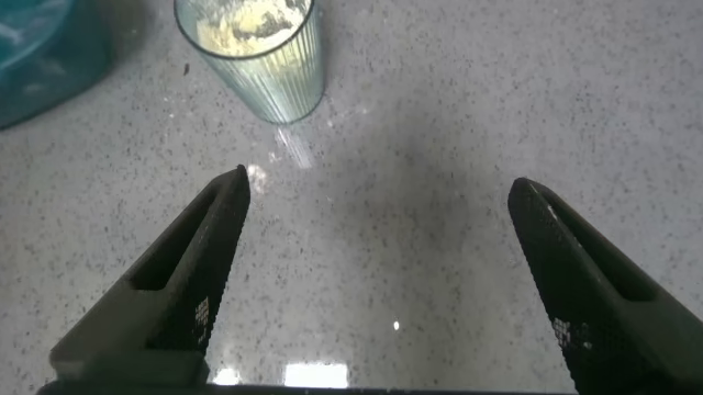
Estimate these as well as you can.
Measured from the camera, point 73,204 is 30 centimeters away.
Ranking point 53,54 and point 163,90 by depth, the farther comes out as point 163,90.
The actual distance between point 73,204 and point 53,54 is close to 12 centimeters.
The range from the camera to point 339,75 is 31 centimeters.
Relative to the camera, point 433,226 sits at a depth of 28 centimeters.
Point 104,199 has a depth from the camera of 30 centimeters.
